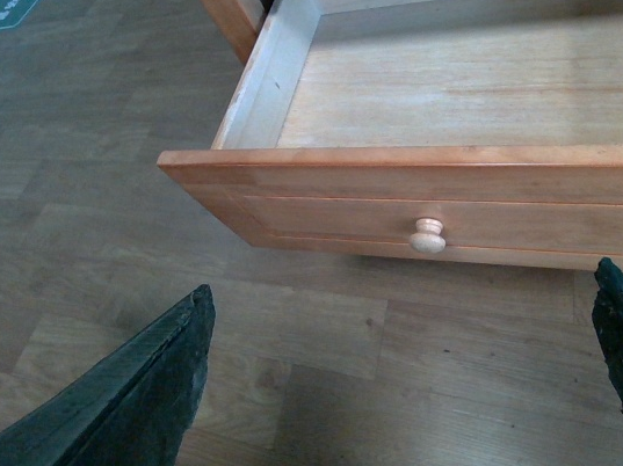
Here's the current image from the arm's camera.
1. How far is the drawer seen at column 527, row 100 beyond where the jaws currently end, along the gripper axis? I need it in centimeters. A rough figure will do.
~31 cm.
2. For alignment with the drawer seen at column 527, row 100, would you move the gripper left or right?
Right.
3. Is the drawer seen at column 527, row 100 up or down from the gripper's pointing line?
Down.
